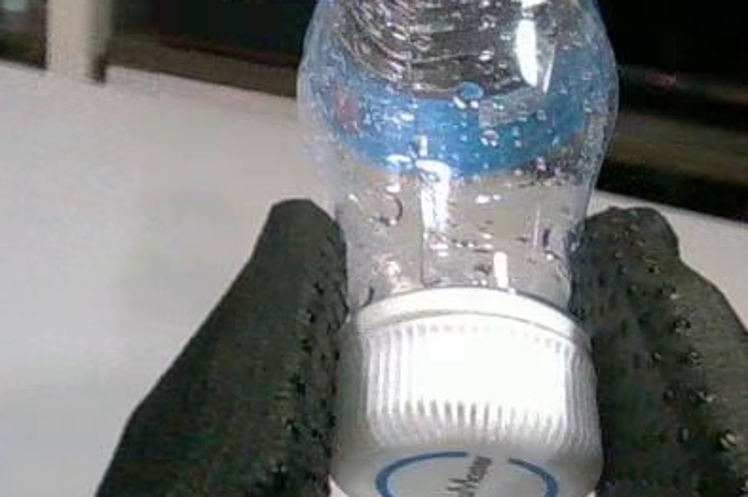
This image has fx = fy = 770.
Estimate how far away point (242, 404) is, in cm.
6.4
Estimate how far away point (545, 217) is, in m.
0.10
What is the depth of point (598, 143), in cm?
11.2
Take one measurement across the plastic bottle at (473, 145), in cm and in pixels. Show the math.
True span ≈ 4.5 cm
Endpoints: (308, 145), (608, 145)
Span in pixels = 608 - 308 = 300 px
